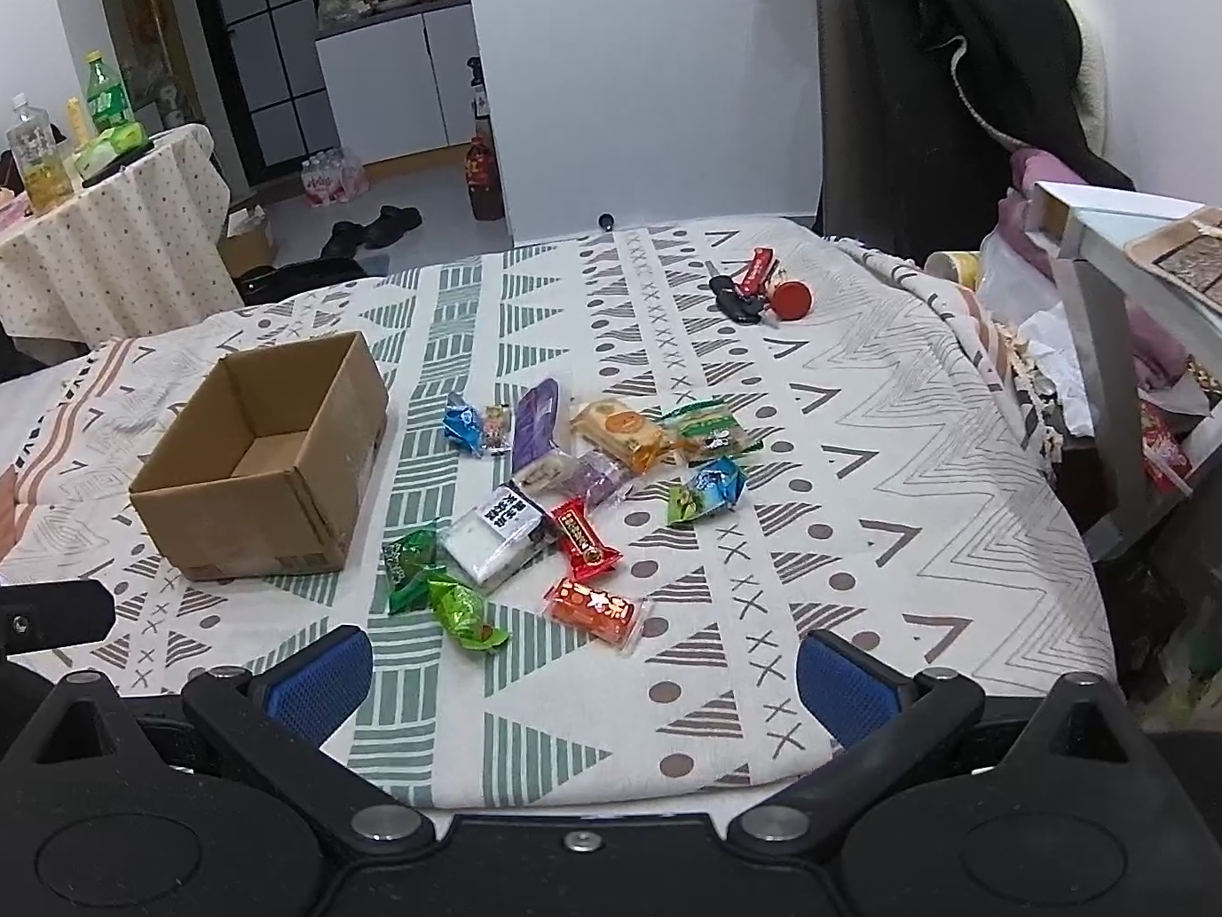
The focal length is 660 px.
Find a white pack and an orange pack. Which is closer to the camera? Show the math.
White pack: at (494, 534), depth ≈ 45.4 cm
Orange pack: at (594, 611), depth ≈ 40.6 cm
Compare the depths: 40.6 < 45.4
Answer: orange pack
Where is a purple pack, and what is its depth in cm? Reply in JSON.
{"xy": [536, 419], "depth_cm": 53.7}
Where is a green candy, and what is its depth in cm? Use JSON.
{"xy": [467, 611], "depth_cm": 40.4}
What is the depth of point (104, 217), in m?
0.859
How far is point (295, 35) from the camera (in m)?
2.677
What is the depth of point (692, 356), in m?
0.630
